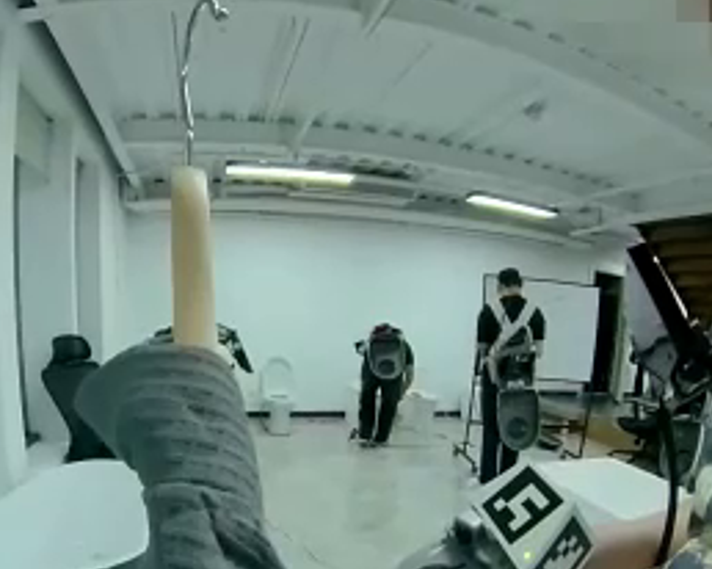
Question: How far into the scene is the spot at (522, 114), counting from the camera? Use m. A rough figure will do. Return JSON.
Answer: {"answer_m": 3.52}

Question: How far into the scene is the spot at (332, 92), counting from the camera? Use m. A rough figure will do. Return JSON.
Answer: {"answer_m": 3.21}

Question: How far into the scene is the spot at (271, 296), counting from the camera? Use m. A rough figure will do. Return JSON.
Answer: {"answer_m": 4.64}

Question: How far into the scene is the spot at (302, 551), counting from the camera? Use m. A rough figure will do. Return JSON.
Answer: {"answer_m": 1.91}

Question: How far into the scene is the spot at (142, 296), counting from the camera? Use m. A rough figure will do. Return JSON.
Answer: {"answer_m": 4.11}

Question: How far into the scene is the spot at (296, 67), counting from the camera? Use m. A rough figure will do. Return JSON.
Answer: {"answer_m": 2.83}

